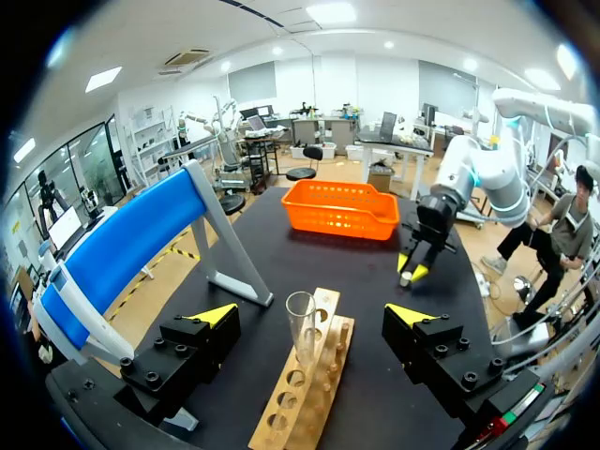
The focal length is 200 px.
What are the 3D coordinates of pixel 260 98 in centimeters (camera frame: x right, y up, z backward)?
(-141.6, 389.0, -460.0)

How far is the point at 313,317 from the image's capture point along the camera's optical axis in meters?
0.14

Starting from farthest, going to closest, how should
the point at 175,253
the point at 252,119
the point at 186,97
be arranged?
the point at 186,97 → the point at 252,119 → the point at 175,253

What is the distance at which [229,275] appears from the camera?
0.42 metres

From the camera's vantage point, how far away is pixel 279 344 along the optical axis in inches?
11.55

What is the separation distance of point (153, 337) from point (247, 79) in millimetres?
6364

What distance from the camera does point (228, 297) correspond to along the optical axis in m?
0.37

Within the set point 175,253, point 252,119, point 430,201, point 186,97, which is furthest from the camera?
point 186,97

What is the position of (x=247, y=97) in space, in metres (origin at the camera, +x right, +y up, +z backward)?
(-1.812, 4.049, -4.615)

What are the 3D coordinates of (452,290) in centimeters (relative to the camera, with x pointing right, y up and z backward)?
(31.1, -12.1, -34.1)

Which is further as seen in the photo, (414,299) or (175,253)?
(175,253)

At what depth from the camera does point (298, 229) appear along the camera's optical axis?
54.1cm

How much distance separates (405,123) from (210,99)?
5.25 metres

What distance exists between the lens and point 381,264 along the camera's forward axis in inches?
16.63

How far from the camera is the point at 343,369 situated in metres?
0.25

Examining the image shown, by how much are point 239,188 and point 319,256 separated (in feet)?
8.07

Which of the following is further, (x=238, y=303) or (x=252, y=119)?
(x=252, y=119)

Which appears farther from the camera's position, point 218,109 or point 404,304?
point 218,109

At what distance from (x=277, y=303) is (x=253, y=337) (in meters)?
0.08

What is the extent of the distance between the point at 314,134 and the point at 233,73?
369.6 cm

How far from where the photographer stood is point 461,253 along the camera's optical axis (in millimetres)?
423

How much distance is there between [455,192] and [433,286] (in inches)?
7.95

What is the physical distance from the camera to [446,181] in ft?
1.08
